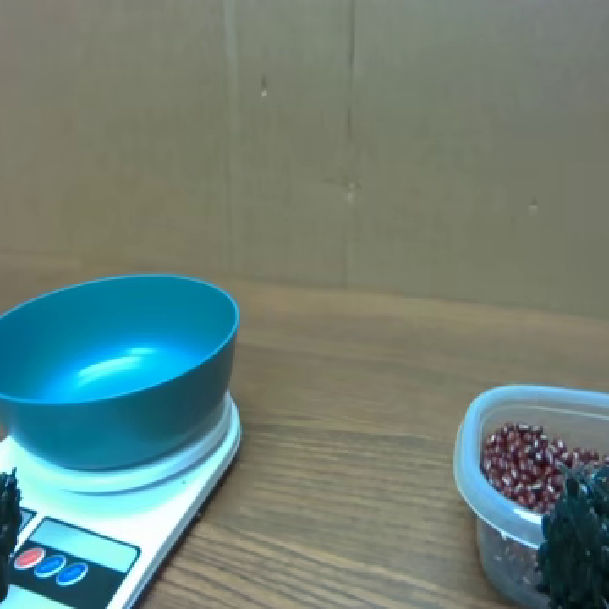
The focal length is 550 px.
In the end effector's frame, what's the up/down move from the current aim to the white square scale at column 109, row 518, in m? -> down 0.17
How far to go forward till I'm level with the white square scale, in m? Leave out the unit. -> 0.16
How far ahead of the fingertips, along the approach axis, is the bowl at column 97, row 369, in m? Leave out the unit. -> 0.29
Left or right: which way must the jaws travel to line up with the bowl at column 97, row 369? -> left
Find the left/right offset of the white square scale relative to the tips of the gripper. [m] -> left 0.10
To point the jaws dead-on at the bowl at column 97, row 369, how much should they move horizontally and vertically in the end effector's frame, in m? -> left 0.15 / down 0.15
